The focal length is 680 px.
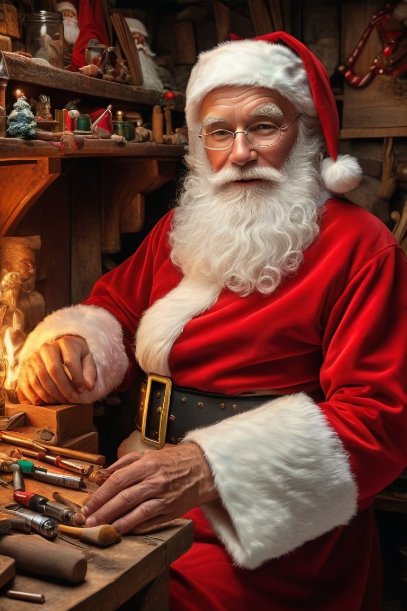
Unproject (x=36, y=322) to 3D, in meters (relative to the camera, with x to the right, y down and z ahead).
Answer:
(-0.56, 0.06, 2.28)

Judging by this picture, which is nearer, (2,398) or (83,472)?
(83,472)

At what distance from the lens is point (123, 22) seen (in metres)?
2.75

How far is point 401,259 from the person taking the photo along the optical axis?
1.79m

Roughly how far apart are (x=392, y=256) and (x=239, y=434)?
64 centimetres

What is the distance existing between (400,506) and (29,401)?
181 centimetres

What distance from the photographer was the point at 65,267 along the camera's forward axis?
2.86 m

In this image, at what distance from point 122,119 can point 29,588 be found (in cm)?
191

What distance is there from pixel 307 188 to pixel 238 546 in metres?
1.03

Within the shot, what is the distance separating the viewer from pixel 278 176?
76.4 inches

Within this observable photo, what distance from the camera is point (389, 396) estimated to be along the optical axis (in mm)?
1615

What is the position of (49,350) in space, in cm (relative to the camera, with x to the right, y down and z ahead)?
(-44, 13, 195)

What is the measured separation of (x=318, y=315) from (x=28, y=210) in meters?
1.08

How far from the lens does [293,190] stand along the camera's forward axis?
197 centimetres

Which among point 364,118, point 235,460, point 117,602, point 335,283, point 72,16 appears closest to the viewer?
point 117,602

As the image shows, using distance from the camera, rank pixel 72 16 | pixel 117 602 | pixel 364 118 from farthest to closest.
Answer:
pixel 364 118
pixel 72 16
pixel 117 602

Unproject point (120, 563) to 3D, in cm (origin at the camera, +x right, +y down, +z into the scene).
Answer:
(-14, 45, 119)

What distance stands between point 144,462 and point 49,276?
1.50m

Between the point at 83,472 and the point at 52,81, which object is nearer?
the point at 83,472

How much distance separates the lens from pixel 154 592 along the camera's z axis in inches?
51.8

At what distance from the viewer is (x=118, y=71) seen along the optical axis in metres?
2.55

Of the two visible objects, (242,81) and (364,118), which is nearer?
(242,81)

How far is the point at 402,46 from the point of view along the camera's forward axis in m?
2.87
